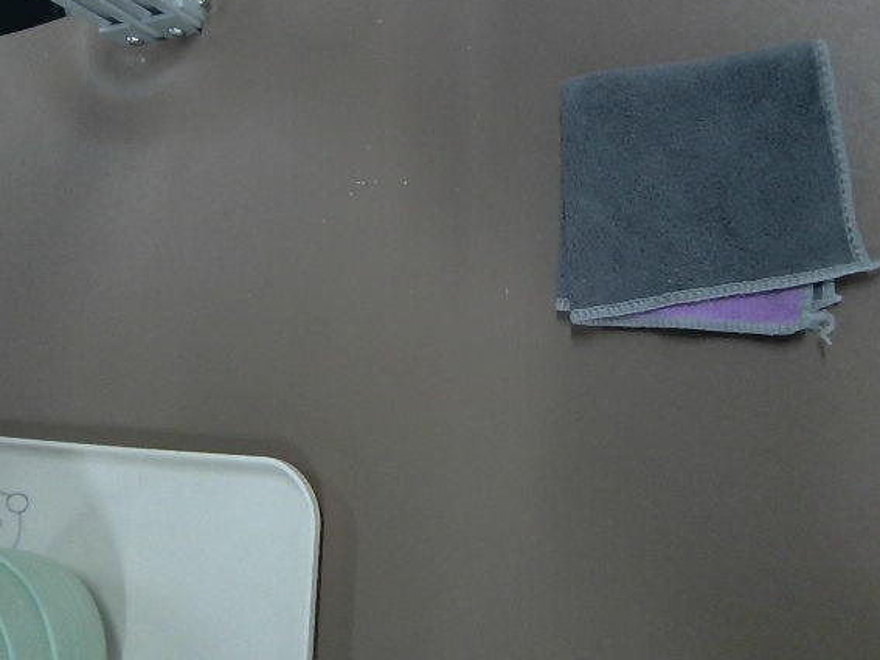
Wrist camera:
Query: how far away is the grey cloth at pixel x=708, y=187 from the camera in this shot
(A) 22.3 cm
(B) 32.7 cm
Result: B
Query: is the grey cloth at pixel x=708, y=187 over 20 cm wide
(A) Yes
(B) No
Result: B
